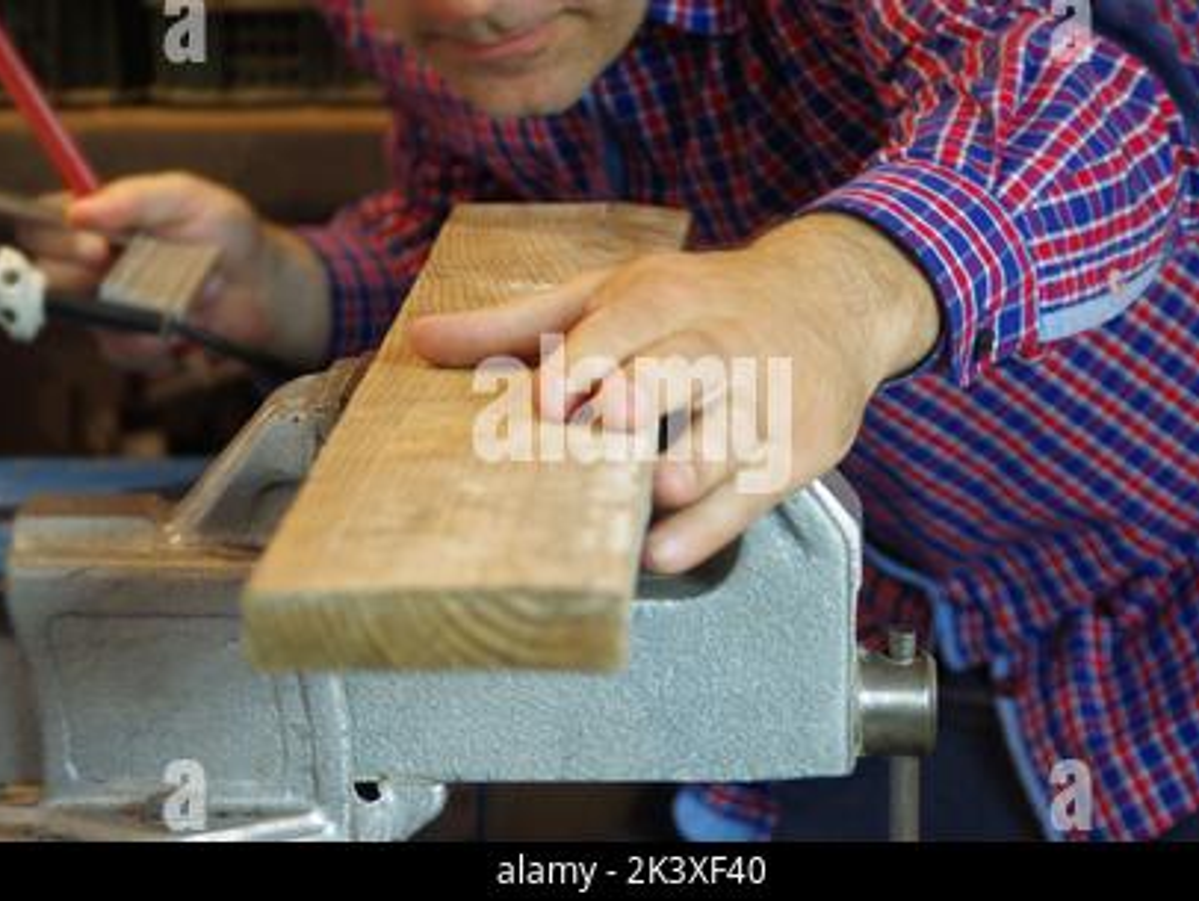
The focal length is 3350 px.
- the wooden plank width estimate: 8.9 cm
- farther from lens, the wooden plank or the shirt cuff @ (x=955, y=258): the shirt cuff
